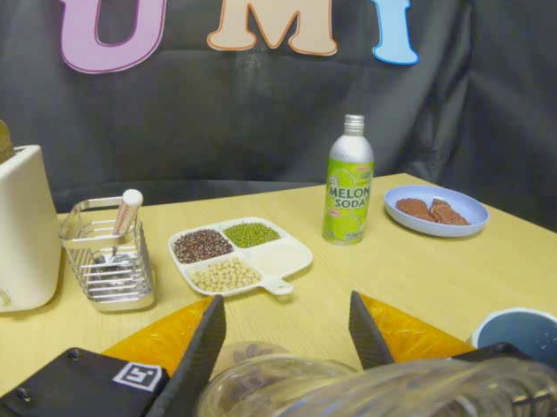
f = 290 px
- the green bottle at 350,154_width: 54 mm.
